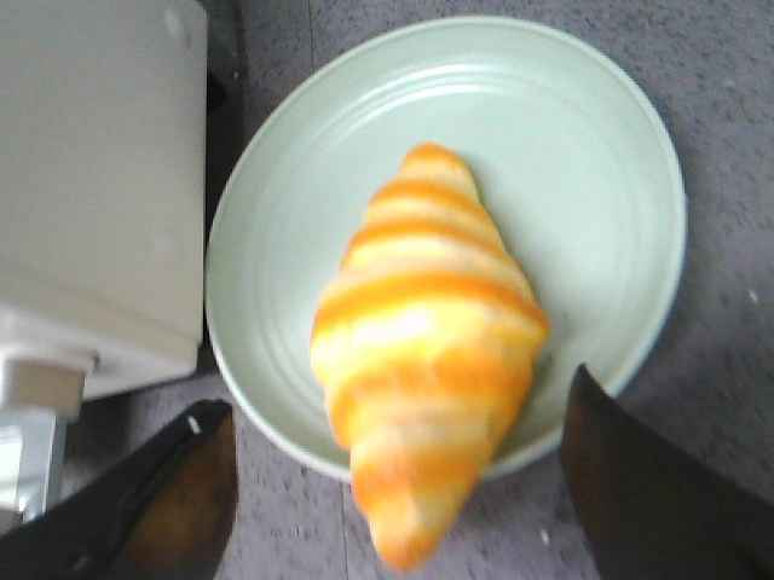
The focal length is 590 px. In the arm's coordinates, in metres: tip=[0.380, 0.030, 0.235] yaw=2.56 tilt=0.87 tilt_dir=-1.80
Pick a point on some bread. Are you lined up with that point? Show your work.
Bread: at (431, 329)
Where the gripper would land if it went straight down: (527, 492)
Gap right in the image ≈ -0.009 m
Gap up in the image ≈ 0.042 m
Image right, in the arm's axes = (cos(yaw), sin(yaw)) = (cos(2.56), sin(2.56)) = (-0.836, 0.549)
Image up, in the arm's axes = (-sin(yaw), cos(yaw)) = (-0.549, -0.836)
Move = gap right × image right + gap up × image up = -0.009 × (-0.836, 0.549) + 0.042 × (-0.549, -0.836) = (-0.016, -0.040) m
New position = tip + move = (0.380, 0.030) + (-0.016, -0.040) = (0.364, -0.010) m
Distance to move = √((-0.016)² + (-0.040)²) = 0.043 m
Lined up (within 0.02 m)? 0.043 ≥ 0.02, so no
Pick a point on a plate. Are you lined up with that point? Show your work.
Plate: at (565, 145)
Where the gripper would land if it went straight down: (527, 492)
Gap right in the image ≈ 0.035 m
Gap up in the image ≈ 0.133 m
Image right, in the arm's axes = (cos(yaw), sin(yaw)) = (cos(2.56), sin(2.56)) = (-0.836, 0.549)
Image up, in the arm's axes = (-sin(yaw), cos(yaw)) = (-0.549, -0.836)
Move = gap right × image right + gap up × image up = 0.035 × (-0.836, 0.549) + 0.133 × (-0.549, -0.836) = (-0.102, -0.092) m
New position = tip + move = (0.380, 0.030) + (-0.102, -0.092) = (0.278, -0.062) m
Distance to move = √((-0.102)² + (-0.092)²) = 0.137 m
Lined up (within 0.02 m)? 0.137 ≥ 0.02, so no
